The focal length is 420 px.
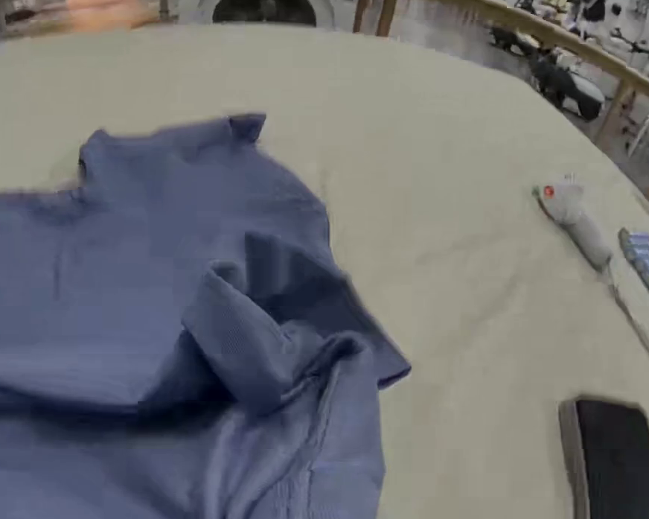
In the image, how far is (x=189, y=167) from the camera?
336mm

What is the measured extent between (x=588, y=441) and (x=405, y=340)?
134mm

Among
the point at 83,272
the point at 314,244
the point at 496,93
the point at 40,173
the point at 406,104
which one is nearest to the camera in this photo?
the point at 83,272

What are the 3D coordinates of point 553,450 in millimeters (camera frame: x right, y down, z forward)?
(144, 103, 218)

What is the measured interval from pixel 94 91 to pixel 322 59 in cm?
38.0

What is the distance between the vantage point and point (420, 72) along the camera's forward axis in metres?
0.753

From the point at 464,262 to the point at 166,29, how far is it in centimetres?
82.1

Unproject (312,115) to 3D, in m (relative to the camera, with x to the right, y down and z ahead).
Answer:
(-0.008, -0.169, 0.486)

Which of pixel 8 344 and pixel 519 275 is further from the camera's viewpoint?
pixel 519 275

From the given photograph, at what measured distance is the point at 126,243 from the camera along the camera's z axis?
0.265m

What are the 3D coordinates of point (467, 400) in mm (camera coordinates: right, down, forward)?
(86, 77, 232)

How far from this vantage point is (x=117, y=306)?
20.3 centimetres

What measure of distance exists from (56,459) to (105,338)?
0.067 metres

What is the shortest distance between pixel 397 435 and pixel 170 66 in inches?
23.43

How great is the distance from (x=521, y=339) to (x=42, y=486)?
0.299 meters

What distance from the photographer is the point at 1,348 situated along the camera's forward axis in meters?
0.178

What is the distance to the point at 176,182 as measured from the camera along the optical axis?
12.68 inches

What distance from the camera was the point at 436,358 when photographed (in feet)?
0.820

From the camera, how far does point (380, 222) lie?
0.343m

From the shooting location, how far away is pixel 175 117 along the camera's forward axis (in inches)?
17.08

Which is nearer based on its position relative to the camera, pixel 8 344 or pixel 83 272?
pixel 8 344

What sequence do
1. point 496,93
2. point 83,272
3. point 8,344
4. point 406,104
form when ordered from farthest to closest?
point 496,93 → point 406,104 → point 83,272 → point 8,344
